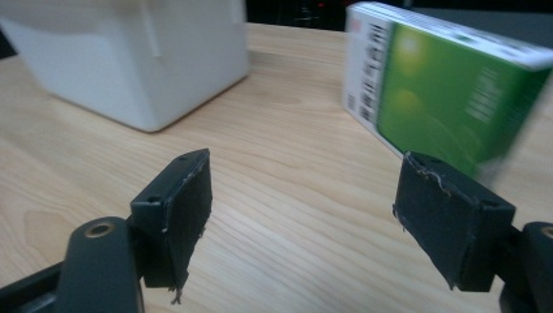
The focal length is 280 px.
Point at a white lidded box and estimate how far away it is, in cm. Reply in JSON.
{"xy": [131, 52], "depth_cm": 21.4}
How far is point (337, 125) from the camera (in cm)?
25.7
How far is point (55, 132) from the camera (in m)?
0.28
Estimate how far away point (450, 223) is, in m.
0.07
